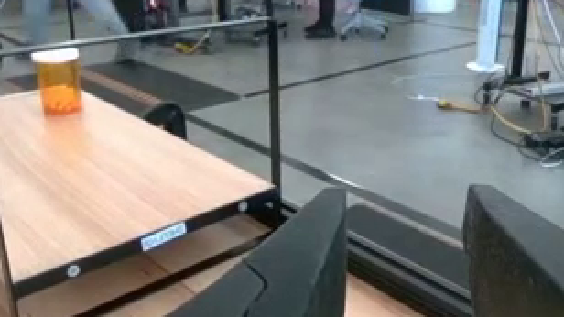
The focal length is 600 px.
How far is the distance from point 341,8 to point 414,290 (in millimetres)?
5061

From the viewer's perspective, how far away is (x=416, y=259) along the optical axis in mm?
438

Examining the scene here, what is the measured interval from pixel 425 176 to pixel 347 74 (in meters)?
1.752

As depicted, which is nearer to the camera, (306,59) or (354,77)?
(354,77)

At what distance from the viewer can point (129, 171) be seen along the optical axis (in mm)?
520

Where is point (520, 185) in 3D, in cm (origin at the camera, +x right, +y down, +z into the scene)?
(104.2, 12.1, 250.9)

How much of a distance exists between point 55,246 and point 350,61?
4.200m

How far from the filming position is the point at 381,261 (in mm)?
438

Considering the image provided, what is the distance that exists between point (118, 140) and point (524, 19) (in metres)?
3.115

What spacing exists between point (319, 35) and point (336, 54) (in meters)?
0.628

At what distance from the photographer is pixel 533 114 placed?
3.339 meters

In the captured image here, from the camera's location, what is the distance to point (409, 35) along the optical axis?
16.645 ft

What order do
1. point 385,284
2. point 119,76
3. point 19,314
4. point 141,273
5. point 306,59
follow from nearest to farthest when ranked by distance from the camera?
point 19,314, point 385,284, point 141,273, point 119,76, point 306,59

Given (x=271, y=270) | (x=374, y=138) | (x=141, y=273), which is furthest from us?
(x=374, y=138)

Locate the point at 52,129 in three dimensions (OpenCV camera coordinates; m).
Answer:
(-0.225, -0.031, 0.619)

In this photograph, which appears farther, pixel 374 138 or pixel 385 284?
pixel 374 138

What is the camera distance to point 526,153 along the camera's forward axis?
9.311ft

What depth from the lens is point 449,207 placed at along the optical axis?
92.70 inches

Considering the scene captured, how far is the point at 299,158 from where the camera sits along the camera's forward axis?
2859 mm

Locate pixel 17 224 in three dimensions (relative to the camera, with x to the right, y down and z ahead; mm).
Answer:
(-181, 44, 438)

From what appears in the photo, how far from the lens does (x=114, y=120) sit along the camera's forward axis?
640 mm

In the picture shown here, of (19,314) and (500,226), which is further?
(19,314)

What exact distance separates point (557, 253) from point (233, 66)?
166.32 inches
